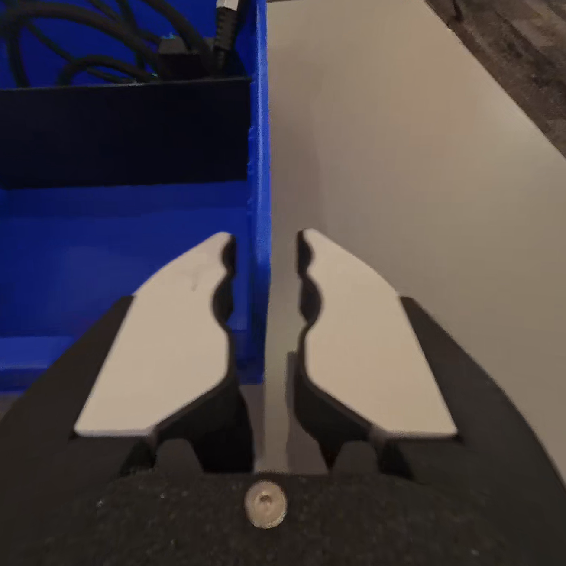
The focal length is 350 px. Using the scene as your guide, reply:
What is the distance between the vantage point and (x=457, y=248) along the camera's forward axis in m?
0.221

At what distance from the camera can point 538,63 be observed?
1.513 meters

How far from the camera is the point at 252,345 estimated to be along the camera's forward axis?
0.132m

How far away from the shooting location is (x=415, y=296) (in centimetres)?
20.5

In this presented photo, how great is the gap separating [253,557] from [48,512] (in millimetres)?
31

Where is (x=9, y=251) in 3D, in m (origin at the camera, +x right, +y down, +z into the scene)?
(-0.177, -0.021, 0.218)

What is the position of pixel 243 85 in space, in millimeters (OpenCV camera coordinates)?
(-21, -106, 180)

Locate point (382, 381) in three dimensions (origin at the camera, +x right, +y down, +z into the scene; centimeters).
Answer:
(2.0, 2.0, 7.3)

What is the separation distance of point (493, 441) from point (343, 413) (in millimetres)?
26

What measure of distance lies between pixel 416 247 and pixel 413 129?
11.9 centimetres

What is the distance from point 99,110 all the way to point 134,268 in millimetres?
93

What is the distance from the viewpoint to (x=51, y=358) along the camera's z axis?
5.13 inches

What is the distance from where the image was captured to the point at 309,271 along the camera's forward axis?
10.3 centimetres

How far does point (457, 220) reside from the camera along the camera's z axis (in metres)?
0.233

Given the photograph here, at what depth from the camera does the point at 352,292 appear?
0.096 meters

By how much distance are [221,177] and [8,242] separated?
147mm

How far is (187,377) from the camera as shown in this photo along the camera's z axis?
0.072 metres
